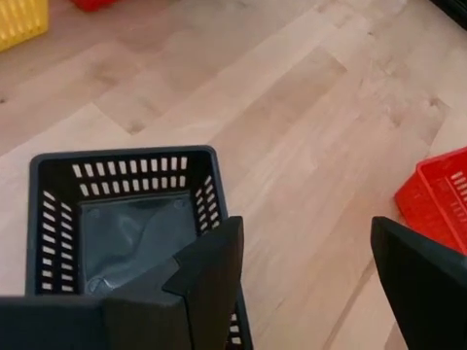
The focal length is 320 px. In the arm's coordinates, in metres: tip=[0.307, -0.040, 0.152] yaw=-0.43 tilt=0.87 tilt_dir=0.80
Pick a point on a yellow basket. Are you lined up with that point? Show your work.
Yellow basket: at (5, 22)
Spot straight below the gripper: (218, 287)
Gap right in the image ≈ -0.185 m
Gap up in the image ≈ 0.183 m
Image right, in the arm's axes = (cos(yaw), sin(yaw)) = (cos(-0.43), sin(-0.43)) = (0.909, -0.417)
Image up, in the arm's axes = (-sin(yaw), cos(yaw)) = (0.417, 0.909)
Move = gap right × image right + gap up × image up = -0.185 × (0.909, -0.417) + 0.183 × (0.417, 0.909) = (-0.092, 0.243) m
New position = tip + move = (0.307, -0.040) + (-0.092, 0.243) = (0.215, 0.203) m
Distance to move = √((-0.092)² + 0.243²) = 0.260 m
Lined up (within 0.02 m)? 0.260 ≥ 0.02, so no
